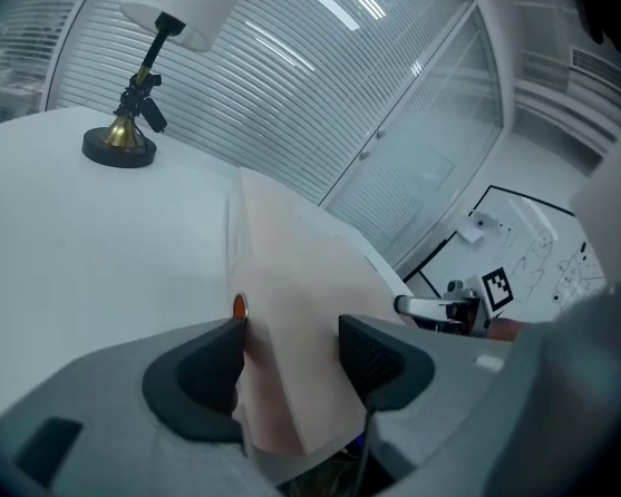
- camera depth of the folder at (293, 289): 4.2 inches
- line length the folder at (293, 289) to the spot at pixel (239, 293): 1.4 inches
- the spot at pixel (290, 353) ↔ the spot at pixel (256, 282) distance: 1.7 inches
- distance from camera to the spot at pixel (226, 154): 16.8 inches
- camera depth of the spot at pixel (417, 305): 7.6 inches
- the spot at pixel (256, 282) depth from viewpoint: 3.8 inches
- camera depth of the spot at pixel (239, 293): 4.0 inches
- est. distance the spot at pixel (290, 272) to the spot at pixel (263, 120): 19.9 inches
